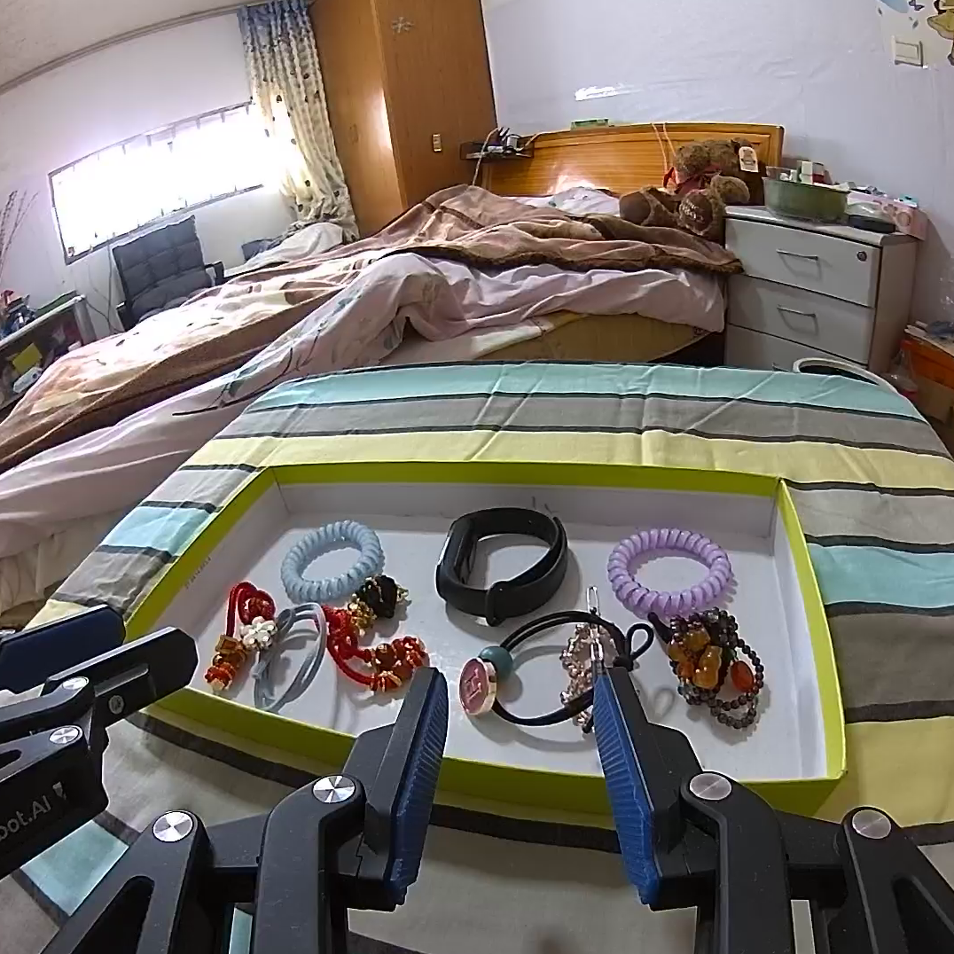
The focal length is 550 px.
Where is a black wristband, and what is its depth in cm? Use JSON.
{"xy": [527, 590], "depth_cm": 21.7}
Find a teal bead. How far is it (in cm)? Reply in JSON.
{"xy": [493, 655], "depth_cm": 19.6}
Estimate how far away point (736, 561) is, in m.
0.236
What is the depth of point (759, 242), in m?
1.027
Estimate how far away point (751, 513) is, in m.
0.240
